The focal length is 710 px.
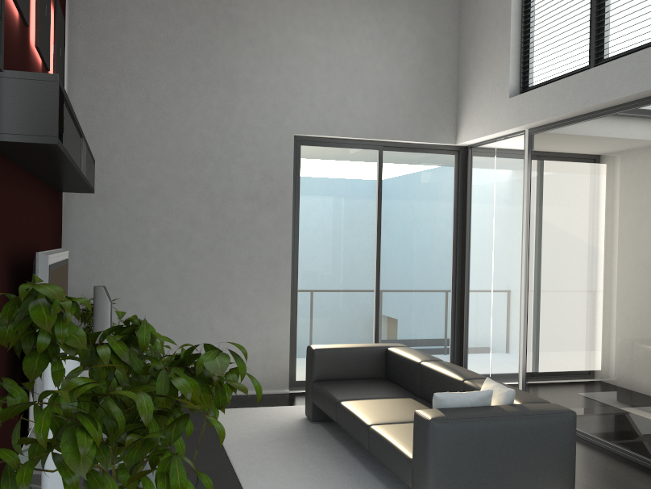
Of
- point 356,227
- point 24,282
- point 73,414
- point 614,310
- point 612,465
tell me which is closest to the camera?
point 73,414

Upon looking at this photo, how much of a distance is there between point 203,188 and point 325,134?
4.61 feet

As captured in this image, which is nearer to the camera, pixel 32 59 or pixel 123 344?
pixel 123 344

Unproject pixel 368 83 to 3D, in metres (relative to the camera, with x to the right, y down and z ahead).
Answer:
(0.46, -1.73, 7.68)

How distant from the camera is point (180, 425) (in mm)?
1034

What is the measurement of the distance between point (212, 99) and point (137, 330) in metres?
6.09

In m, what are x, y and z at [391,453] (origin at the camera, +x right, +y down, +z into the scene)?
(0.40, 1.25, 4.28)

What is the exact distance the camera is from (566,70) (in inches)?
245

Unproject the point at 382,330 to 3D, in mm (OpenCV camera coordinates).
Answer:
(629, 949, 7883)

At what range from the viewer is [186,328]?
719 centimetres

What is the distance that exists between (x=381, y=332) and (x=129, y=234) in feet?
9.45

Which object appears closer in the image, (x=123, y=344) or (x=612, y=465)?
(x=123, y=344)

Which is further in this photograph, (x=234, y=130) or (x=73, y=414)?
(x=234, y=130)

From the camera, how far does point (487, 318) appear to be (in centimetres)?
751

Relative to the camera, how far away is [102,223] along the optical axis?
697cm

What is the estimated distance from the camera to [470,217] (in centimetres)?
792

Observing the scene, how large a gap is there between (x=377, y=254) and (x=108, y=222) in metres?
2.83

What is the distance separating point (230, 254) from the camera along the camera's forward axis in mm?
7303

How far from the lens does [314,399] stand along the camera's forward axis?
238 inches

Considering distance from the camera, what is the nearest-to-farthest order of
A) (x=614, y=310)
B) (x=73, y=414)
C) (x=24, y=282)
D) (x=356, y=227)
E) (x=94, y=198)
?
(x=73, y=414) < (x=24, y=282) < (x=614, y=310) < (x=94, y=198) < (x=356, y=227)

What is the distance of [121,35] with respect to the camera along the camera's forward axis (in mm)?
7000

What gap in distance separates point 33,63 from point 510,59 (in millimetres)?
4323

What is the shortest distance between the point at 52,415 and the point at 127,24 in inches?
261
